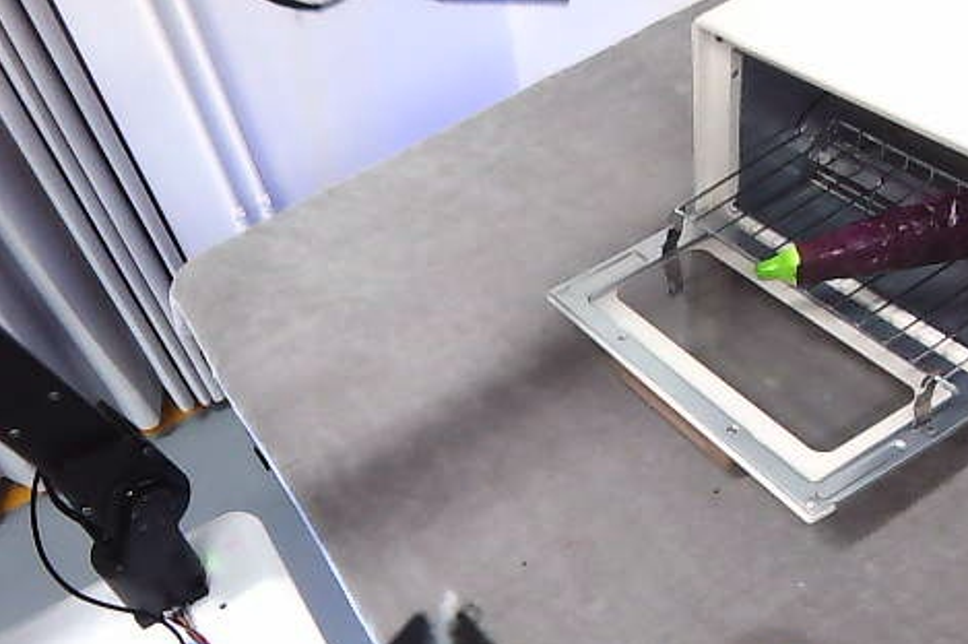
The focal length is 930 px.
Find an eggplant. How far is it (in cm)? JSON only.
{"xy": [905, 232], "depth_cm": 61.2}
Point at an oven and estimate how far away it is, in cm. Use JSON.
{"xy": [921, 46], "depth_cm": 58.1}
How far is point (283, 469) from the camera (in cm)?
74.7
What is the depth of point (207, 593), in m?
0.68
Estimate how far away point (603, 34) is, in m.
1.42
